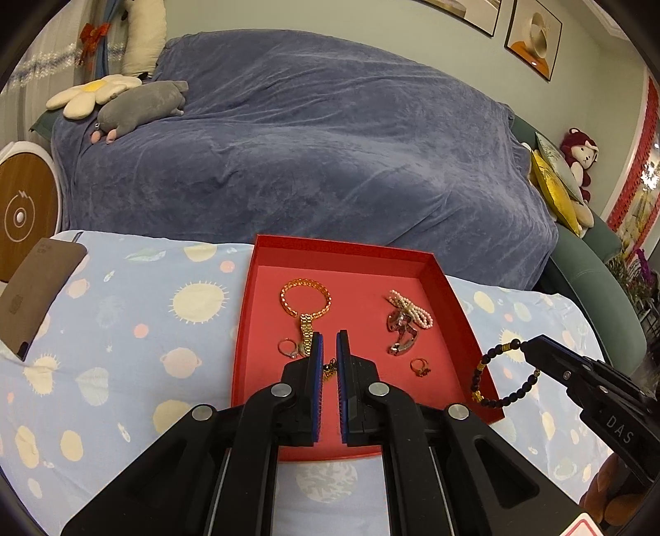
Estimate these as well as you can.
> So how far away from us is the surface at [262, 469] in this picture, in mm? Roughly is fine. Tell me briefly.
Somewhere near 45 mm.
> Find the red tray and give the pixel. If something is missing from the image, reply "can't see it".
[440, 302]
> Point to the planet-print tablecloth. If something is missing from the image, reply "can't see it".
[124, 351]
